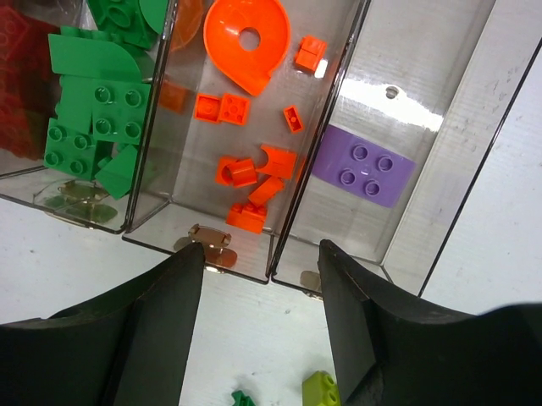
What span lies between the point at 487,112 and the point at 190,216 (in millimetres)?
198

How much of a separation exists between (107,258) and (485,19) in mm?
291

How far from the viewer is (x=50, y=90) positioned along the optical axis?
0.20 meters

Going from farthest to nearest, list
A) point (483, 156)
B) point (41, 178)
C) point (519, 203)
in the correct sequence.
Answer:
point (519, 203) > point (41, 178) > point (483, 156)

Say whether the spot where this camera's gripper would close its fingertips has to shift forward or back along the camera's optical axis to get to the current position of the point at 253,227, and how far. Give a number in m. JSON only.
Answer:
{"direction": "forward", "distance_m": 0.064}

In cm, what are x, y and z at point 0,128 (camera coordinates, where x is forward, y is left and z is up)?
(18.8, 15.5, 4.4)

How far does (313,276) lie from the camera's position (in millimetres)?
188

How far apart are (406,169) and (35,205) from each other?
203 mm

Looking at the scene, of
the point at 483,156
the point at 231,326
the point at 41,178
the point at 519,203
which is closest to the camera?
the point at 483,156

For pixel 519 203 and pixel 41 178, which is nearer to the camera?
pixel 41 178

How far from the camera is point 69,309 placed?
7.8cm

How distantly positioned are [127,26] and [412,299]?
199 mm

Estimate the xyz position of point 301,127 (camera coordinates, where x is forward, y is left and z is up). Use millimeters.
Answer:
(202, -17, 47)

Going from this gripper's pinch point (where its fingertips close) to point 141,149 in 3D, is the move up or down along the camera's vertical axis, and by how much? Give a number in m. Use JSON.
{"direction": "up", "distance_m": 0.046}

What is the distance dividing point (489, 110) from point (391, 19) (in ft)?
0.27

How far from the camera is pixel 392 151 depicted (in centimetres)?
19.3

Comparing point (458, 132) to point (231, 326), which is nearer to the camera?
point (458, 132)

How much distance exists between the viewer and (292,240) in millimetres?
229

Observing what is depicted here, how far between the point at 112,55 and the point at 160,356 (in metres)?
0.15

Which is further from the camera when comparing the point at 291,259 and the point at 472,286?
the point at 472,286

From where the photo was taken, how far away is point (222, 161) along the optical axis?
205mm

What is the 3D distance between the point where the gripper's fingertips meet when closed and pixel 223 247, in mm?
49

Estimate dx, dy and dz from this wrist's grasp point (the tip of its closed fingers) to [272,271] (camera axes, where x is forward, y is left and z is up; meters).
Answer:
(0.025, -0.005, -0.015)

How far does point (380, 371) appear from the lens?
6.6 cm

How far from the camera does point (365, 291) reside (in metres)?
0.09

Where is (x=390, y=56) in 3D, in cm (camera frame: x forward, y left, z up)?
(19.8, -7.1, 8.9)

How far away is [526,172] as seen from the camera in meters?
0.21
